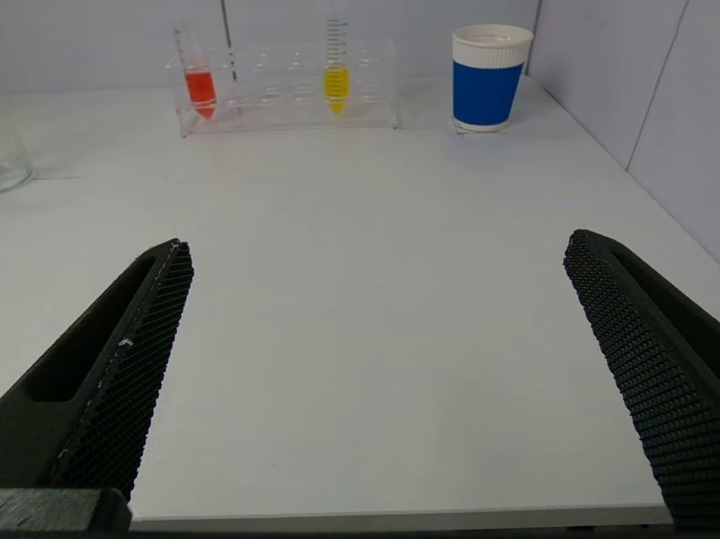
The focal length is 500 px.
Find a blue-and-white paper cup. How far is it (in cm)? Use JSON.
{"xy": [491, 46], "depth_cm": 45.6}
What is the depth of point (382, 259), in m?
0.35
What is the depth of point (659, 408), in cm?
8.6
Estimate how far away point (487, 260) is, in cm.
35.0
